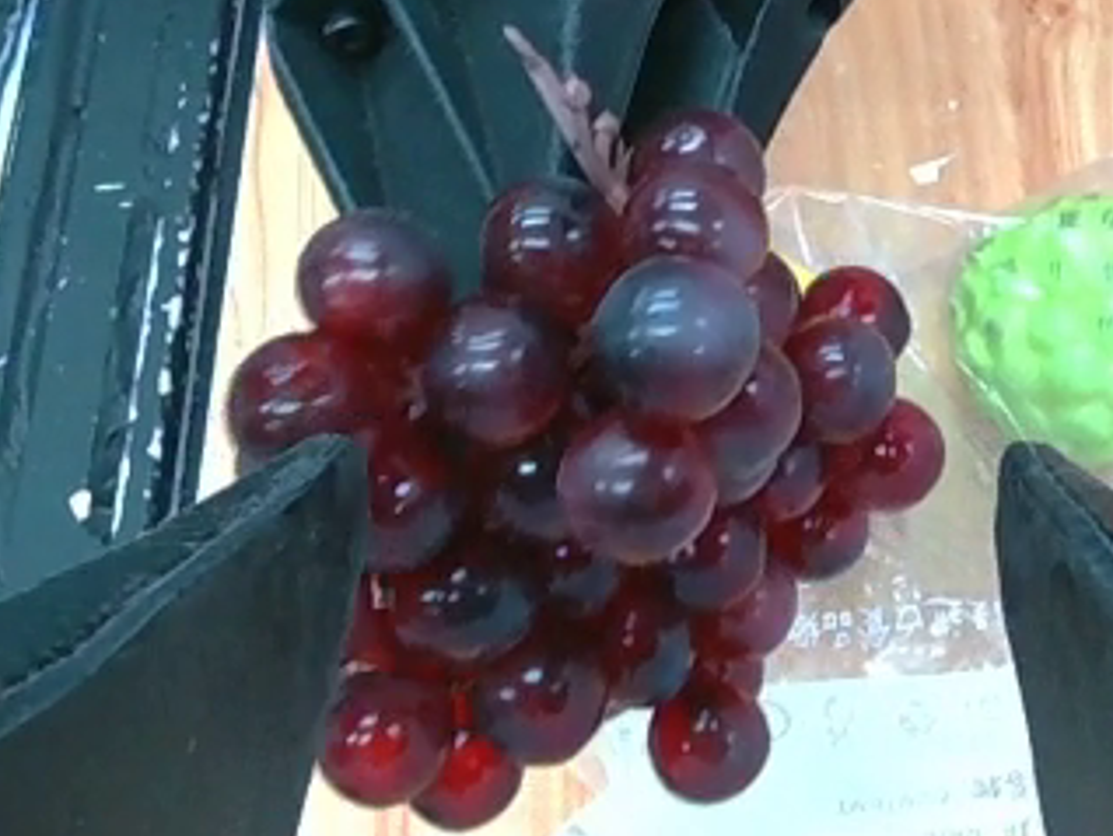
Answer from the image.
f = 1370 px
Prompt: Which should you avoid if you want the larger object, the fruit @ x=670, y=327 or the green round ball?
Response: The fruit.

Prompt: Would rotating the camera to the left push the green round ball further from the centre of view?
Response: Yes.

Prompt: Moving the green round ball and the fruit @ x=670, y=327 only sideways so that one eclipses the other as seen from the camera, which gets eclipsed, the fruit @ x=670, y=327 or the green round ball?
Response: The green round ball.

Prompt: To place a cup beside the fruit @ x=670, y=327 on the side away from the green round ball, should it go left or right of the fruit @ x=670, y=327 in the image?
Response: Left.

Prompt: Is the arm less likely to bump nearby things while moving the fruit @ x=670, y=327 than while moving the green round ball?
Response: Yes.

